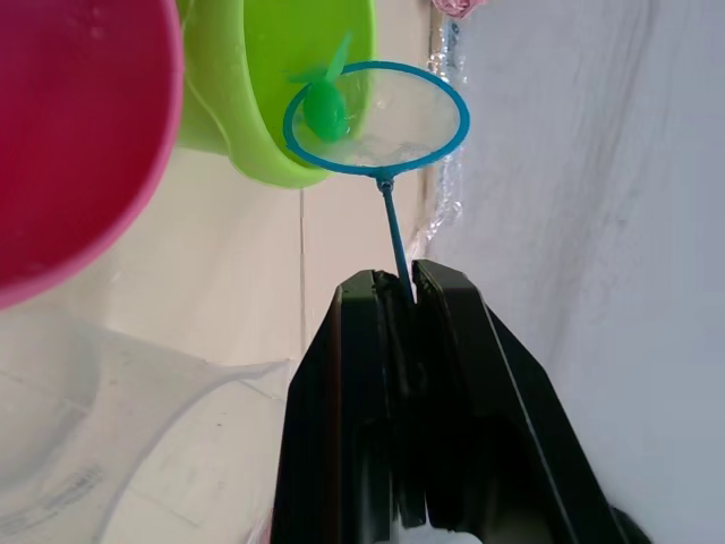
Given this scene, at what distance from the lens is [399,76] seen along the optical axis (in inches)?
7.73

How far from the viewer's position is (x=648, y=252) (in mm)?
636

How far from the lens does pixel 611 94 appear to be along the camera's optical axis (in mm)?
576

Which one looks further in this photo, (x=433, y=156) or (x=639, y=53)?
(x=639, y=53)

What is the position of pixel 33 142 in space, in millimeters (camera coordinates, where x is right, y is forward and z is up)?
(-113, 149, 43)

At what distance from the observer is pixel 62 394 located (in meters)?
0.210

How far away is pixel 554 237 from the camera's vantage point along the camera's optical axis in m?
0.679

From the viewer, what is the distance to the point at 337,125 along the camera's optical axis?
17.3 cm

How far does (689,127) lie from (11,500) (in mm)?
732

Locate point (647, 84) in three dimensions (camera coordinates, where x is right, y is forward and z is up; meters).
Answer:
(0.362, 0.557, 0.234)

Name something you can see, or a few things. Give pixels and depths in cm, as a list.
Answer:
- green fish [325, 111]: 17.4 cm

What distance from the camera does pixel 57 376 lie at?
0.680ft

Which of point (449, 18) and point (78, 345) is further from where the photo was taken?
point (449, 18)

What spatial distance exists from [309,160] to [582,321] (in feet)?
2.235

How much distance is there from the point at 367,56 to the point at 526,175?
504 mm

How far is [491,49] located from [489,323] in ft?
2.107

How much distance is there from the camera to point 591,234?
0.656m

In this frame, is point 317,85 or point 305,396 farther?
point 317,85
